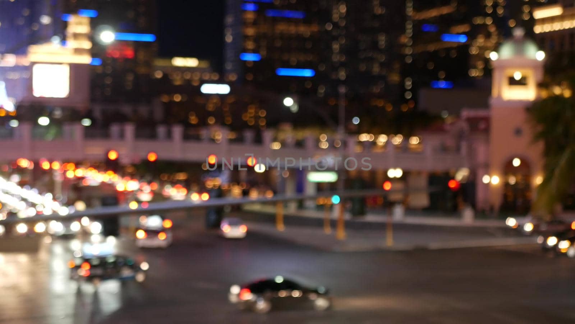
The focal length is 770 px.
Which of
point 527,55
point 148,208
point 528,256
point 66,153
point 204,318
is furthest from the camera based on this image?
point 527,55

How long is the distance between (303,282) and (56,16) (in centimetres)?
1699

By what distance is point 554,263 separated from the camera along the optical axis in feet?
102

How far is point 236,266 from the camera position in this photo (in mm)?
29844

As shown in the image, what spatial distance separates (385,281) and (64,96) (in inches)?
499

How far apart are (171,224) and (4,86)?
13.8 m

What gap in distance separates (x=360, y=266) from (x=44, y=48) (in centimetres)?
1444

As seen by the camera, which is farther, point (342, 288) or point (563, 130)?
point (563, 130)

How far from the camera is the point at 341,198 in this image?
24531 millimetres

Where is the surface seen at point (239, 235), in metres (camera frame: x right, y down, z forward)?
(-2.53, 3.84, 40.00)

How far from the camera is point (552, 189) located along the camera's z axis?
112ft

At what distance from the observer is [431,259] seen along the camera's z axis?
106 feet

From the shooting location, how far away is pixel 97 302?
2206 cm

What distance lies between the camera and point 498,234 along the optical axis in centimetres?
4025

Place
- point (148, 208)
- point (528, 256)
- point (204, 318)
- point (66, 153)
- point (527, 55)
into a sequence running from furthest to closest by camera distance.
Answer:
1. point (527, 55)
2. point (66, 153)
3. point (528, 256)
4. point (204, 318)
5. point (148, 208)

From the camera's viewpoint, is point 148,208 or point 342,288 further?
point 342,288

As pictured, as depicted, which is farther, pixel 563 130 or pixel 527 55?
pixel 527 55

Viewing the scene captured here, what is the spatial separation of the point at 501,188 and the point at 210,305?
99.1 feet

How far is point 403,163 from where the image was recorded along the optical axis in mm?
48812

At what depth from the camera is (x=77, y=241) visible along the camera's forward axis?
3850cm

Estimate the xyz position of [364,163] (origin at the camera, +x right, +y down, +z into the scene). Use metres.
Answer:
(4.86, 0.10, 48.28)

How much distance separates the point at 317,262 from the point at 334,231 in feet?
38.7

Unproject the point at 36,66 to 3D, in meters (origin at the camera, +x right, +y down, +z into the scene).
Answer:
(-8.38, -3.19, 25.52)
